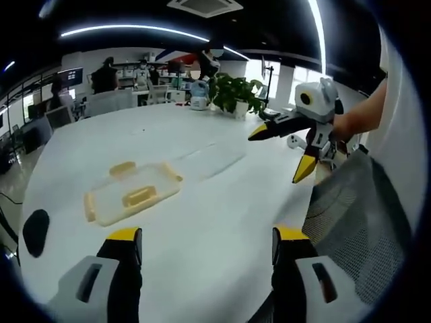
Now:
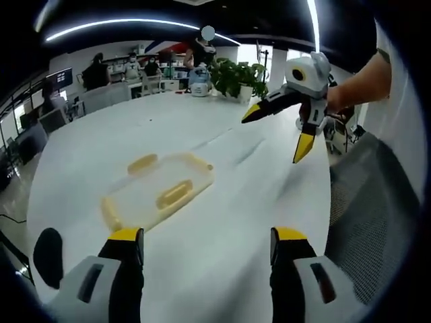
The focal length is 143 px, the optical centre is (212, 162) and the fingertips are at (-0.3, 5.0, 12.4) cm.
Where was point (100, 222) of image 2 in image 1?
[81, 211]
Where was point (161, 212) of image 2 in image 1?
[126, 210]
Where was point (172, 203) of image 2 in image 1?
[136, 204]
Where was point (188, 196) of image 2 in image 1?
[152, 200]
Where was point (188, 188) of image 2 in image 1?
[151, 193]
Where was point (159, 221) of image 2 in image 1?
[123, 217]
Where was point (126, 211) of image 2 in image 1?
[101, 205]
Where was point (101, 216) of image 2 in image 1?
[83, 206]
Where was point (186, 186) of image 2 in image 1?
[149, 191]
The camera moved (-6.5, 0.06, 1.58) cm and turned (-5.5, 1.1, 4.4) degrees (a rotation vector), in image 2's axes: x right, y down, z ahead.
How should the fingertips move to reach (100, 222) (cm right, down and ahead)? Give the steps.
Same point in image 1: (81, 211)
Lens distortion: too large to triangulate
Estimated depth ≈ 15.1 cm
Right of the camera ≈ -17.1 cm
Down from the camera ≈ 9.0 cm
From the fingertips = (right, down, depth) - fingertips = (-17.1, 9.0, 15.1) - (-0.3, 5.0, 12.4) = (-16.8, 4.0, 2.7) cm
Between the fingers? no
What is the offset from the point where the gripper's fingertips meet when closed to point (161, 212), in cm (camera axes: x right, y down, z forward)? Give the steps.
Same point in image 1: (126, 210)
Lens distortion: too large to triangulate
Estimated depth ≈ 17.4 cm
Right of the camera ≈ -6.9 cm
Down from the camera ≈ 6.6 cm
From the fingertips = (right, down, depth) - fingertips = (-6.9, 6.6, 17.4) - (-0.3, 5.0, 12.4) = (-6.6, 1.6, 5.0) cm
Between the fingers? no
